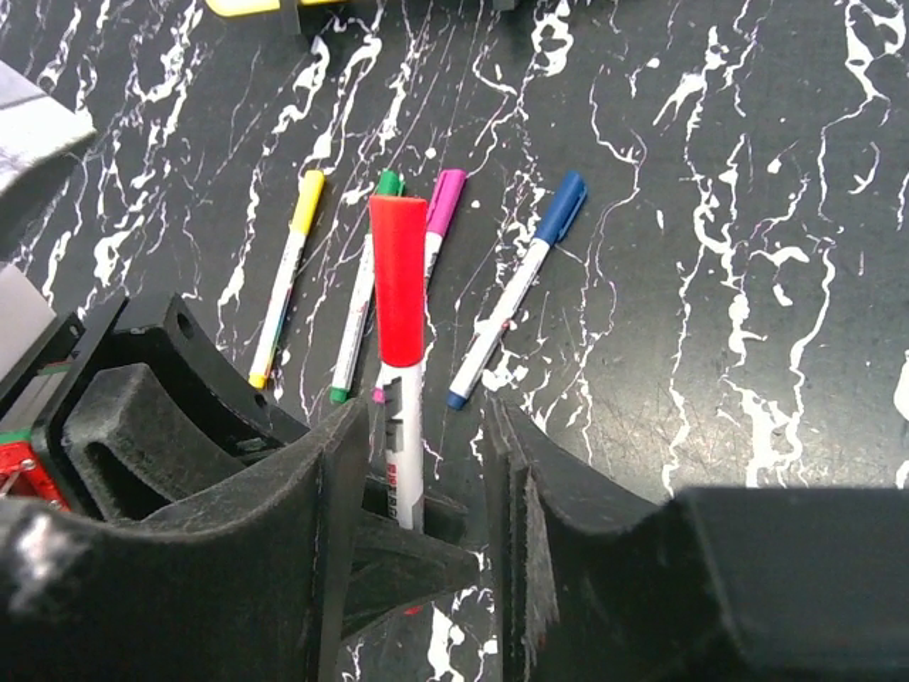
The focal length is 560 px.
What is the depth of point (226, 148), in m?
0.399
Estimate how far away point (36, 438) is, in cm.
9.8
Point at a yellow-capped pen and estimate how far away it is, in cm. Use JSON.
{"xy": [284, 277], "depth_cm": 34.3}
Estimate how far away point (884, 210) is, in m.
0.255
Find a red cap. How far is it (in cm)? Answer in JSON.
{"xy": [398, 277], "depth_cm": 12.2}
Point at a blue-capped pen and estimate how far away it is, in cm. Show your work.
Location: (514, 290)
Endpoints: (453, 408), (581, 178)
Span in pixels = sqrt((581 - 453)**2 + (408 - 178)**2) = 263 px
Physical span ~ 13.9 cm
Distance from the camera = focal length * physical span / span in pixels = 560 * 13.9 / 263 = 29.6 cm
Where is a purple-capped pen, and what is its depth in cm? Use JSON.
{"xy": [443, 213], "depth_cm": 31.7}
